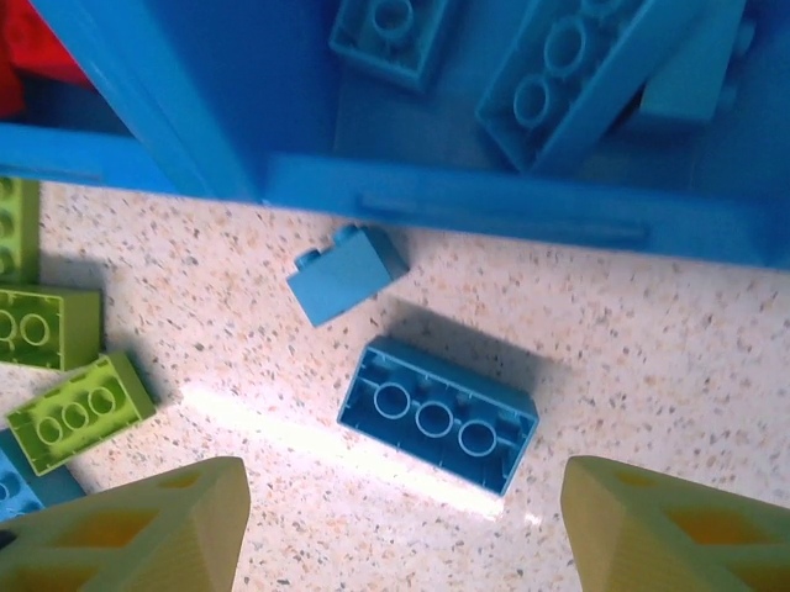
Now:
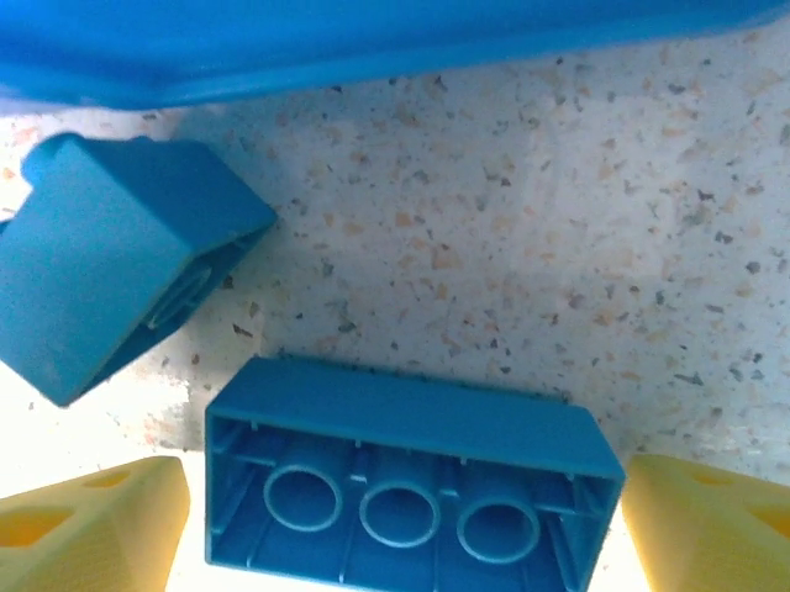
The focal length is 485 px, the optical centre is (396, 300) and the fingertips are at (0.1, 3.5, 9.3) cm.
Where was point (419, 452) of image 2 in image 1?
[451, 388]
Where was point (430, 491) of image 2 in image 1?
[450, 410]
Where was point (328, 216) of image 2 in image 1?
[432, 278]
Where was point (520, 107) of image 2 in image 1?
[530, 253]
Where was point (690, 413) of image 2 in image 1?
[587, 419]
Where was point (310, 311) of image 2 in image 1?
[410, 320]
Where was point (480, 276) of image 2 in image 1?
[496, 323]
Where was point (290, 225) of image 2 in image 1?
[413, 277]
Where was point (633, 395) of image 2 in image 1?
[559, 402]
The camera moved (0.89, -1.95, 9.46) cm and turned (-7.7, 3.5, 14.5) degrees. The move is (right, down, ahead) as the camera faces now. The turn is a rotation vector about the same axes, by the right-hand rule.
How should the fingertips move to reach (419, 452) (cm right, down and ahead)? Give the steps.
Match in image 1: (451, 388)
Lens distortion: small
With the camera's turn undone = (451, 388) rotated by (7.7, -3.5, -14.5) degrees = (433, 310)
Parallax in y = 310 - 452 = -142 px
Pixels from centre = 310 - 300 = 10 px
Depth = (focal length * move down - pixels from centre * move ahead) / parallax = (485 * (-1.95) - 10 * 9.46) / (-142) = (-945.75 - 94.6) / (-142) = -1040.35 / (-142) = 7.3 cm
Right of the camera = (x - centre x) * depth / focal length = (419 - 396) * 7.3 / 485 = 0.3 cm
Down from the camera = (y - centre y) * depth / focal length = (452 - 300) * 7.3 / 485 = 2.3 cm
Offset = (right, down, depth) - fingertips = (0.3, 2.3, 7.3) - (0.1, 3.5, 9.3) = (0.2, -1.2, -2.0) cm
Is that point where the fingertips would close? no
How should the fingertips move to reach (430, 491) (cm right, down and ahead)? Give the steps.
Match in image 1: (450, 410)
Lens distortion: small
With the camera's turn undone = (450, 410) rotated by (7.7, -3.5, -14.5) degrees = (437, 331)
Parallax in y = 331 - 491 = -160 px
Pixels from centre = 331 - 300 = 31 px
Depth = (focal length * move down - pixels from centre * move ahead) / parallax = (485 * (-1.95) - 31 * 9.46) / (-160) = (-945.75 - 293.26) / (-160) = -1239.01 / (-160) = 7.7 cm
Right of the camera = (x - centre x) * depth / focal length = (430 - 396) * 7.7 / 485 = 0.5 cm
Down from the camera = (y - centre y) * depth / focal length = (491 - 300) * 7.7 / 485 = 3.0 cm
Offset = (right, down, depth) - fingertips = (0.5, 3.0, 7.7) - (0.1, 3.5, 9.3) = (0.4, -0.5, -1.6) cm
Is that point where the fingertips would close? maybe
